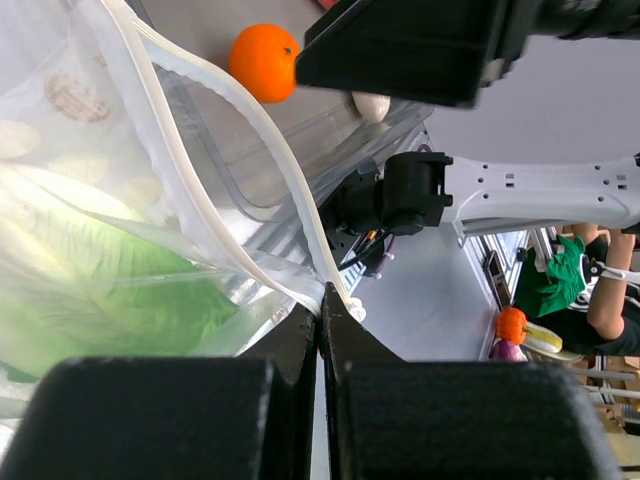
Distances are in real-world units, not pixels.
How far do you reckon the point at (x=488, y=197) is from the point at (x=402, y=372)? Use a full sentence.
Between the point at (x=488, y=197) and the point at (x=402, y=372), the distance is 41.6 cm.

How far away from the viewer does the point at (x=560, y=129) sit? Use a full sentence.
The distance between the lens and the point at (x=560, y=129) is 62.5 cm.

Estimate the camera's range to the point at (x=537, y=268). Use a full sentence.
The camera sees the point at (x=537, y=268) at a depth of 131.2 cm.

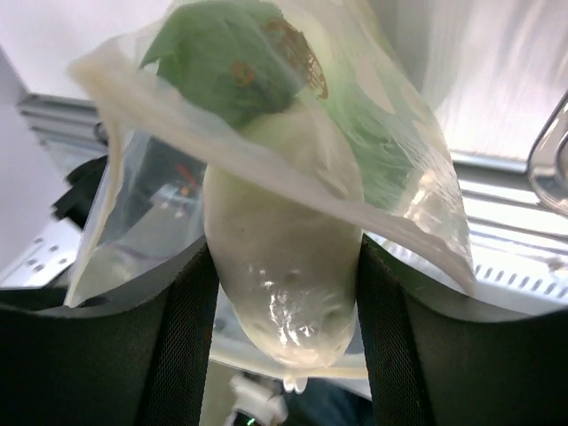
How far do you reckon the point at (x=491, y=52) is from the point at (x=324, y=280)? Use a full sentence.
Between the point at (x=491, y=52) and the point at (x=324, y=280), the distance is 23.0 cm.

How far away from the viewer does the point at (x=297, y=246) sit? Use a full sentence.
The distance between the lens and the point at (x=297, y=246) is 10.8 cm.

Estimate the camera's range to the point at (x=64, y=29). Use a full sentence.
The camera sees the point at (x=64, y=29) at a depth of 41.3 cm.

